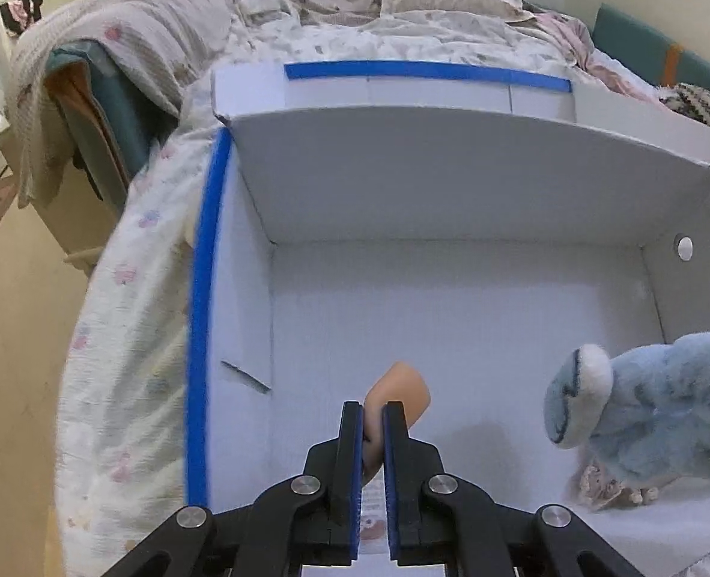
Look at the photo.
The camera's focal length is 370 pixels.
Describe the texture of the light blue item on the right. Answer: Soft and fluffy, like plush
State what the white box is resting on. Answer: The white box is resting on a bed covered with patterned bedding.
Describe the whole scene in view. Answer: A black two-fingered gripper reaches over an open white box edged with blue strips, with a peach-coloured object between or just behind its fingers. A fluffy light blue plush item is at the right side of the box. The box rests on a bed with patterned bedding, and more rumpled fabric lies behind it.
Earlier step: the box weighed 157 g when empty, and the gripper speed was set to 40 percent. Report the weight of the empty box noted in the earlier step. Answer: 157 g
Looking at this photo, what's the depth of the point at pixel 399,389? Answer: 132 mm
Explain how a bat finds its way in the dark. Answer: Many bats use echolocation, making high-pitched calls and listening for the echoes.
